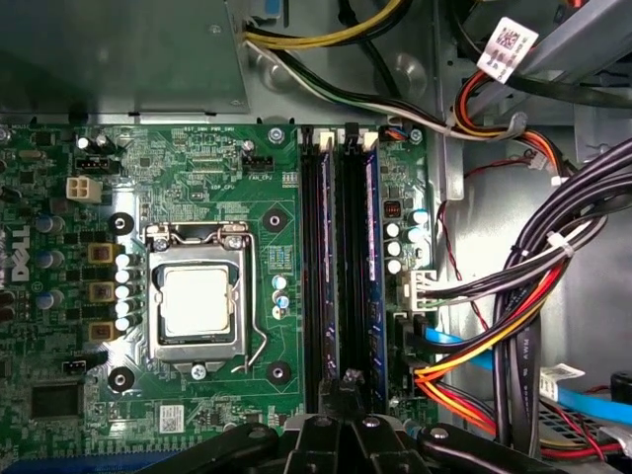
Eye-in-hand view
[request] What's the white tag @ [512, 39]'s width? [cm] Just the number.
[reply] 1.3
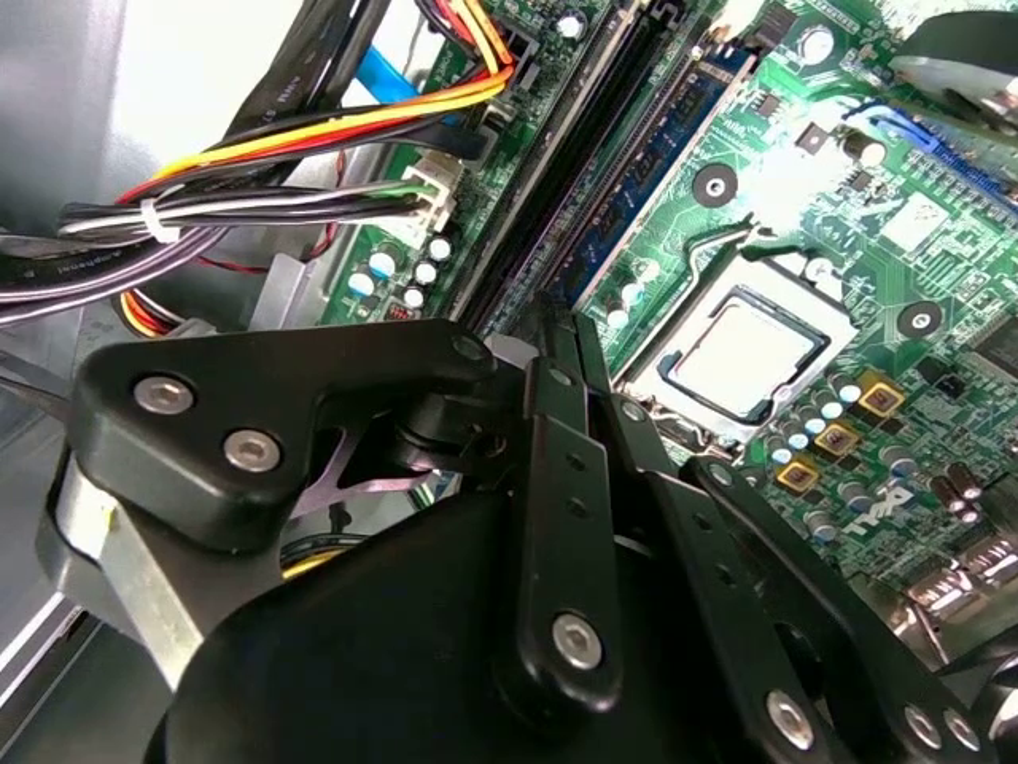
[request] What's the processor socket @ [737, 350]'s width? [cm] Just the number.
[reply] 5.6
